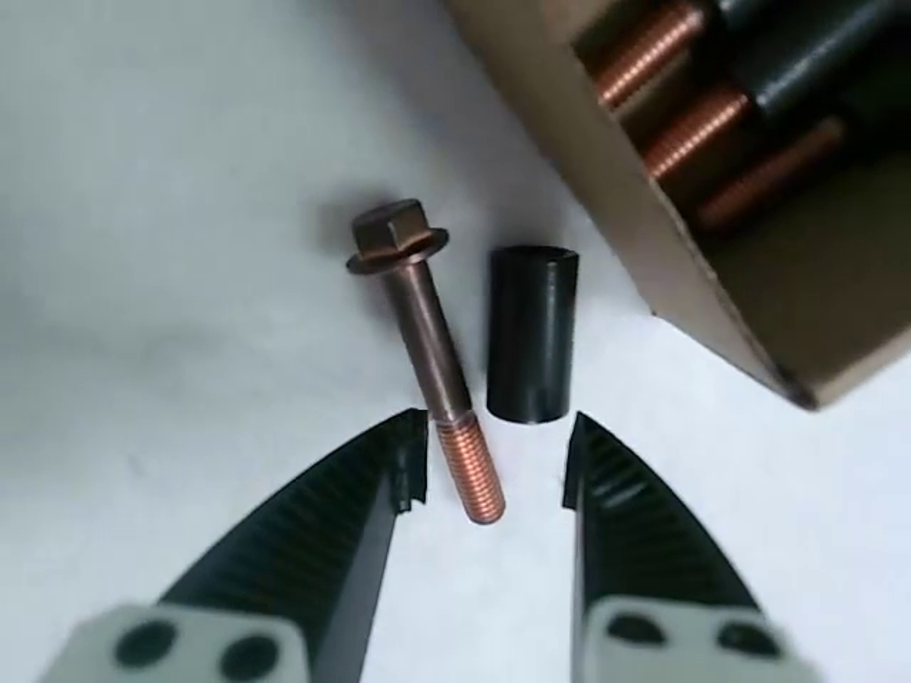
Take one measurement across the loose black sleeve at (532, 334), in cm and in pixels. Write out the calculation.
True size: about 1.7 cm
Endpoints: (489, 333), (573, 335)
Apparent size = sqrt((573 - 489)^2 + (335 - 333)^2) = 84 px
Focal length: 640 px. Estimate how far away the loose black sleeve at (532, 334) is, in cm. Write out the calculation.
Distance from the camera = focal length * true size / apparent size = 640 * 1.7 / 84 = 13.0 cm
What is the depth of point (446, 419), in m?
0.134
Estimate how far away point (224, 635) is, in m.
0.074
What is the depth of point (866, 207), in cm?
11.1
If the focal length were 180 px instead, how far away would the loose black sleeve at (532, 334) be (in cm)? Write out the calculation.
Distance from the camera = focal length * true size / apparent size = 180 * 1.7 / 84 = 3.6 cm
